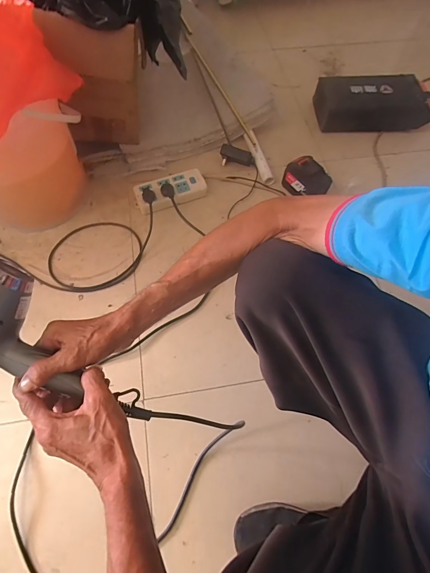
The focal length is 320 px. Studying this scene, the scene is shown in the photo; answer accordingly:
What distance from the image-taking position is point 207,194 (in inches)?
32.95

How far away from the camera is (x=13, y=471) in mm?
585

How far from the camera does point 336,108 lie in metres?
0.928

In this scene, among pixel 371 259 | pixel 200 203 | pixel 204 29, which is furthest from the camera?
pixel 204 29

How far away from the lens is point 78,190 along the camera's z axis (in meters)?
0.789

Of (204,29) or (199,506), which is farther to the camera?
(204,29)

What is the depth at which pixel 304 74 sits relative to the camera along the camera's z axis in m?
1.080

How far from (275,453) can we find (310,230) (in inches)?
17.96

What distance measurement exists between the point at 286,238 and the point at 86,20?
0.605 metres

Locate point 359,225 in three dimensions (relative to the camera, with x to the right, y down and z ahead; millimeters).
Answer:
(132, -56, 292)

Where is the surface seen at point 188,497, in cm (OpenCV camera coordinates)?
(-4.8, 37.7, 57.4)

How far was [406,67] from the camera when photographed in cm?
126.7

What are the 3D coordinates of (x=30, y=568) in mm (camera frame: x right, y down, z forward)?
(-303, 462, 520)

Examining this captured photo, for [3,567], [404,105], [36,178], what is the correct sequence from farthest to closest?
[404,105], [36,178], [3,567]

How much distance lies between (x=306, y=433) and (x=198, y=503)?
23.3 cm

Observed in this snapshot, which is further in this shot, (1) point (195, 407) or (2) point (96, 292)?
(2) point (96, 292)

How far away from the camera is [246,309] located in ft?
1.139

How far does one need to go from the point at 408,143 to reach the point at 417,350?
86.6cm

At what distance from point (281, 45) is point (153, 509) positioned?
132.1 centimetres

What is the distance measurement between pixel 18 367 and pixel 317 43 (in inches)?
51.68

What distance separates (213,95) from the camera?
3.163 feet

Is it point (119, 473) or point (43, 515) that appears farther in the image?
point (43, 515)

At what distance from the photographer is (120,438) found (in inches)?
12.28
